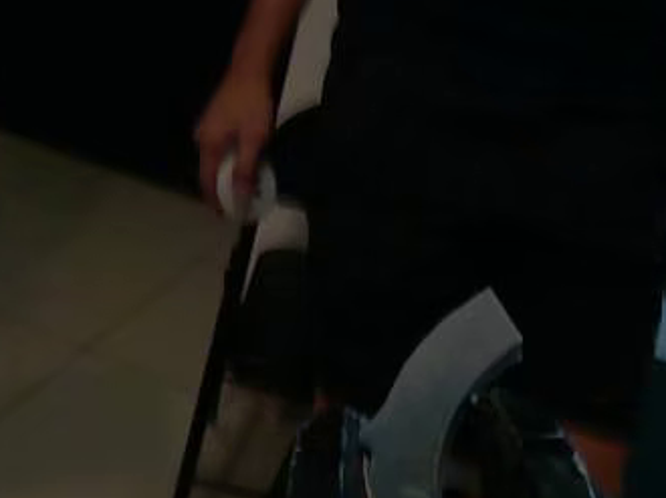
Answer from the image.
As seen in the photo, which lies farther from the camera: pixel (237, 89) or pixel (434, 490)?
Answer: pixel (237, 89)
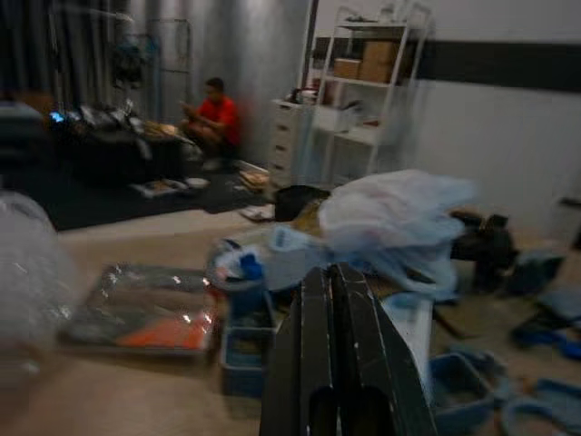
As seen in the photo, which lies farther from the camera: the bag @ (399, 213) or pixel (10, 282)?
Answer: the bag @ (399, 213)
